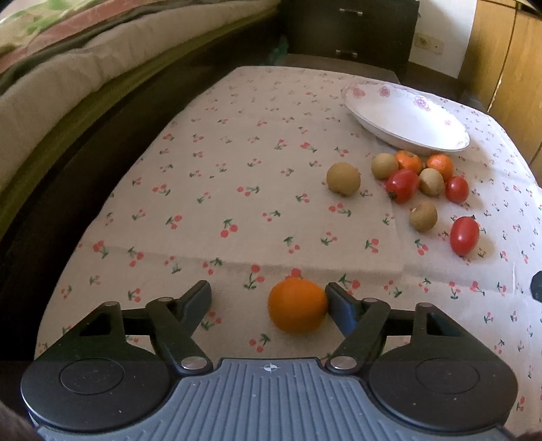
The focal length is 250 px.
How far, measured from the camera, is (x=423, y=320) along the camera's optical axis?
76 millimetres

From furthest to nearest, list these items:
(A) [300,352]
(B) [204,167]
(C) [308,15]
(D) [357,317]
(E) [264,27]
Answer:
(C) [308,15], (E) [264,27], (B) [204,167], (A) [300,352], (D) [357,317]

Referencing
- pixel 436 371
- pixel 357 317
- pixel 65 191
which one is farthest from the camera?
pixel 65 191

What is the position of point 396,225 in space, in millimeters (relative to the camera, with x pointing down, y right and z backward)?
(-4, 108, -201)

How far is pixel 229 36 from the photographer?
43.3 centimetres

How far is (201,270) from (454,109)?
1.723ft

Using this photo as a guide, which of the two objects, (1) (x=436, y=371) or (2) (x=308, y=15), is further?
(2) (x=308, y=15)

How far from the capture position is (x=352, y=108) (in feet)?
0.86

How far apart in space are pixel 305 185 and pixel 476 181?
23.0 cm

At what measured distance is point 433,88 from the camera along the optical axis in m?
1.08

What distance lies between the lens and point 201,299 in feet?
0.42

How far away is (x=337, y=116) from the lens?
1.001 feet

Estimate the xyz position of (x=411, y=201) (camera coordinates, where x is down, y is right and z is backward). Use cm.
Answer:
(-2.7, 13.6, -21.8)

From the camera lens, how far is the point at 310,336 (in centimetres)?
14.9

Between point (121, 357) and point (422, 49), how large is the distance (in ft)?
5.46

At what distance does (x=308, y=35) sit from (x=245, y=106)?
2.752 feet

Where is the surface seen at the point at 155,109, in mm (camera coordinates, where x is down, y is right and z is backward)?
(-156, -150, -280)

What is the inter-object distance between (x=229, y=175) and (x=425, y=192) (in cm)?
19.4

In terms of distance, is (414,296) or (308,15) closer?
(414,296)

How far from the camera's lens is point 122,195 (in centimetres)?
21.3

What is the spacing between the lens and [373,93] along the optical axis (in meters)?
0.32

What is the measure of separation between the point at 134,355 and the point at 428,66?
1683mm

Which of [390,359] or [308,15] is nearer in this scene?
[390,359]
